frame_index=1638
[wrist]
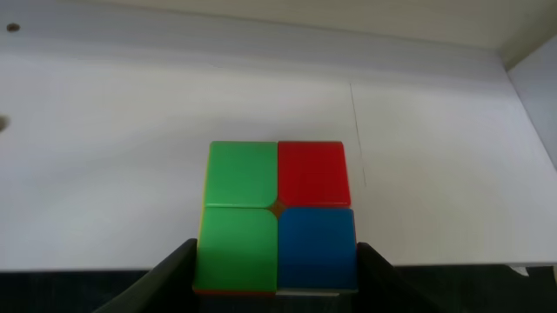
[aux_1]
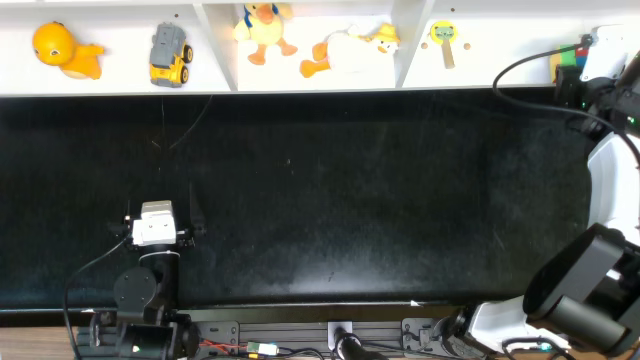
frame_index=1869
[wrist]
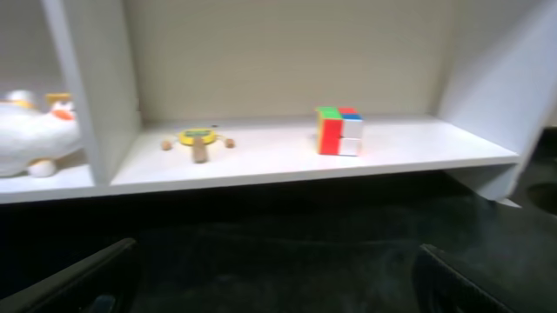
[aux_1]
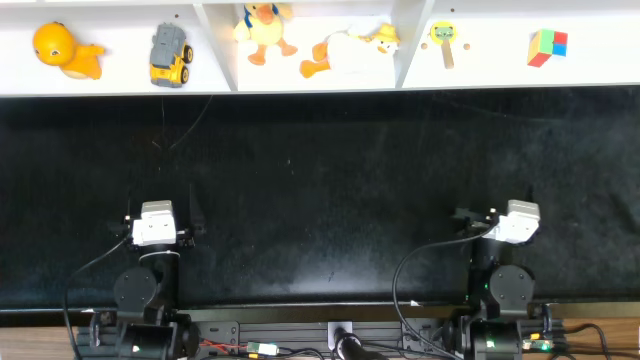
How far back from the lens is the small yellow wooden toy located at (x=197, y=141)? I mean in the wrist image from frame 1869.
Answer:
roughly 37.0 centimeters
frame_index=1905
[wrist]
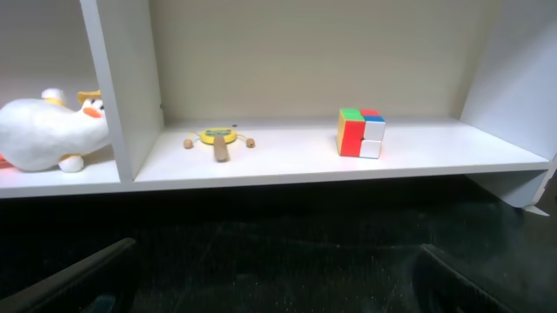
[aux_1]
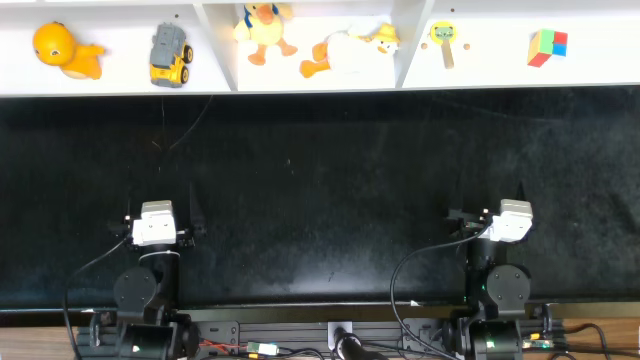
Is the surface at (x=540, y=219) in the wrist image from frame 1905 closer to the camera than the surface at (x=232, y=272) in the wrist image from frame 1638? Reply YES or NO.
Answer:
NO
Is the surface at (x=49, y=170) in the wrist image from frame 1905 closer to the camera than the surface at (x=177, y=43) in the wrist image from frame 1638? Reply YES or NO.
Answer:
NO
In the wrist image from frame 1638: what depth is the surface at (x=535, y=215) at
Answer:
roughly 21.3 centimeters
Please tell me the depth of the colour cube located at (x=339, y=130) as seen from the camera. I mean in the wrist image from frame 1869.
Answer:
roughly 35.8 centimeters
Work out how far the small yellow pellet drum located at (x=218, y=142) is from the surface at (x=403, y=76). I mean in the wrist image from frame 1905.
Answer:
roughly 34.9 centimeters
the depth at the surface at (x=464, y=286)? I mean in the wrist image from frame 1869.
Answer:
roughly 7.3 centimeters
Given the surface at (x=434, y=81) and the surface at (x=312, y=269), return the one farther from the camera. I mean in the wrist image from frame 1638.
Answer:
the surface at (x=434, y=81)
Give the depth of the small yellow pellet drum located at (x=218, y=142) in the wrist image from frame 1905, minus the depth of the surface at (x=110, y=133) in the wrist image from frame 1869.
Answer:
6.0 centimeters
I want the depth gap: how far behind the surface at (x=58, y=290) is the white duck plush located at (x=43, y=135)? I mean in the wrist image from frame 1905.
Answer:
roughly 22.2 centimeters
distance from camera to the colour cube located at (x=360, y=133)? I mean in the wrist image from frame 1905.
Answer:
roughly 35.5 centimeters
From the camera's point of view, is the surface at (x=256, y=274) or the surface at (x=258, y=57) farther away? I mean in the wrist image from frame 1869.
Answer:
the surface at (x=258, y=57)
